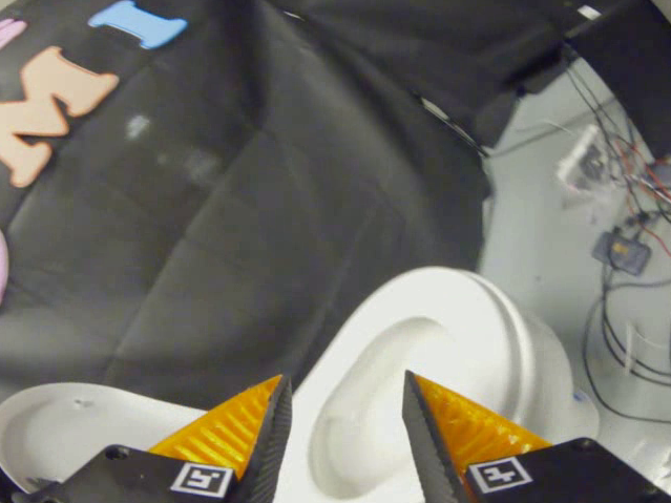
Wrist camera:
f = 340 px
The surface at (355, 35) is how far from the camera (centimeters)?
Depth: 85.5 cm.

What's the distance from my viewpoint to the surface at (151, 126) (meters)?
I'd say 0.640 m.

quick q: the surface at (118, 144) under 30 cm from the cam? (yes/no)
No

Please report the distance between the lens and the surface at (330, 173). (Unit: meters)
I'd say 0.825 m.

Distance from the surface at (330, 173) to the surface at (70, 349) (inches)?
Around 29.9 in, point to point.

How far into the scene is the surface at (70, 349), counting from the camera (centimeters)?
Its depth is about 52.3 cm.

